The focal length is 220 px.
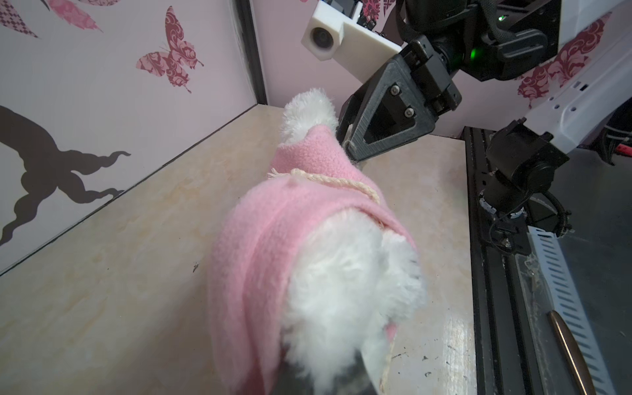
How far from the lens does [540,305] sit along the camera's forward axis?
0.985ft

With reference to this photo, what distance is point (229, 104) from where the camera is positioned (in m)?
0.782

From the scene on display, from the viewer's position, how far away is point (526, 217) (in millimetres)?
412

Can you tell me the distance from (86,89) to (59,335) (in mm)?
424

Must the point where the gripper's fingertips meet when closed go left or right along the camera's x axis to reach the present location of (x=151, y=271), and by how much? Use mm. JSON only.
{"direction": "left", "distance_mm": 277}

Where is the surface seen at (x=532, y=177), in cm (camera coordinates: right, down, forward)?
(31.2, -1.3, 32.3)

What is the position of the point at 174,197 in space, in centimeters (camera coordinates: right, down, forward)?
(-32.0, 1.9, 48.8)

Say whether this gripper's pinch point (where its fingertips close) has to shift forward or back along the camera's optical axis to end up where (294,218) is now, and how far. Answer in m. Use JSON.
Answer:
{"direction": "back", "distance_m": 0.019}

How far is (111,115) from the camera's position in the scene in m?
0.497

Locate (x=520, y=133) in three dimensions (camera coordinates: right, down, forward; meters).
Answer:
(0.309, -0.078, 0.339)

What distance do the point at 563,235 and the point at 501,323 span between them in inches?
8.38

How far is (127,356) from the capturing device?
28.1cm

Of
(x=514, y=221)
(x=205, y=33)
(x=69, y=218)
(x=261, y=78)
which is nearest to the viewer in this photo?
(x=514, y=221)

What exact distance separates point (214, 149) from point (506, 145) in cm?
65.6

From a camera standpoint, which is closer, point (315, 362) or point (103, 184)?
point (315, 362)

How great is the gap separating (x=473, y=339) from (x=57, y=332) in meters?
0.557

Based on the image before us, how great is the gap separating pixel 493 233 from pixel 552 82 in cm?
43.1

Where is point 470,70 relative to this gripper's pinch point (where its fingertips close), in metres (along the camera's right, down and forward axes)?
(0.165, -0.171, 0.147)

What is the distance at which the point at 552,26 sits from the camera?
210mm

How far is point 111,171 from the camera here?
0.512 meters

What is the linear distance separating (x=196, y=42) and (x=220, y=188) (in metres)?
0.440

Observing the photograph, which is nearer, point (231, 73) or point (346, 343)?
point (346, 343)

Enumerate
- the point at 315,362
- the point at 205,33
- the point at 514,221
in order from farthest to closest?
the point at 205,33, the point at 514,221, the point at 315,362

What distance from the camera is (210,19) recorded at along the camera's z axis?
664 mm

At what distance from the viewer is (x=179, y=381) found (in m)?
0.261

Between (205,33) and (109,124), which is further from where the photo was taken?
(205,33)

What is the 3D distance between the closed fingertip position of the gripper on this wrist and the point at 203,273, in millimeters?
334
